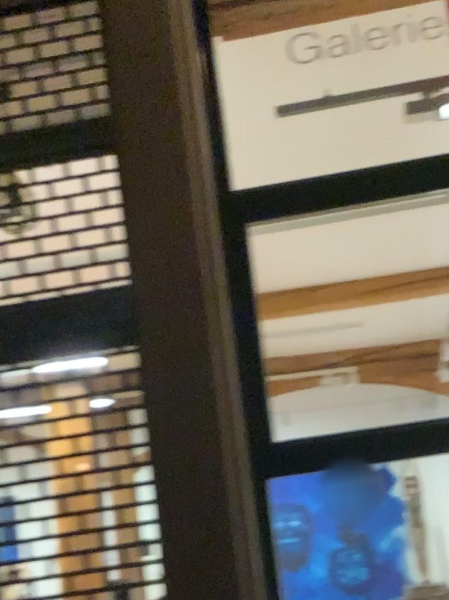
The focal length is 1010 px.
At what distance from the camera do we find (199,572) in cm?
291

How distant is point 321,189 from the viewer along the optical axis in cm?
332

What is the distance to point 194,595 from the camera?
2894 millimetres

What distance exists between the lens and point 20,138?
3500 millimetres

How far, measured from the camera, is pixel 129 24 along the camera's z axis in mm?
3410

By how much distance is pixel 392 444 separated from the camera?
3.09 m

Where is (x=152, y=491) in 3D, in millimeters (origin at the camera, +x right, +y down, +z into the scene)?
(-218, 575, 3031)

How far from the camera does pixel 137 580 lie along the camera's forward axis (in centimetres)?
311

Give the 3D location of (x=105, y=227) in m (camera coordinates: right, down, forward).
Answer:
(-0.38, -0.23, 3.30)

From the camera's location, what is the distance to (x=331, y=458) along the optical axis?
309 centimetres

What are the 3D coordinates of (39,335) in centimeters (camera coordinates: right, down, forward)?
(-60, 12, 336)

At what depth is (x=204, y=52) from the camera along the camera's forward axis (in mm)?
3401
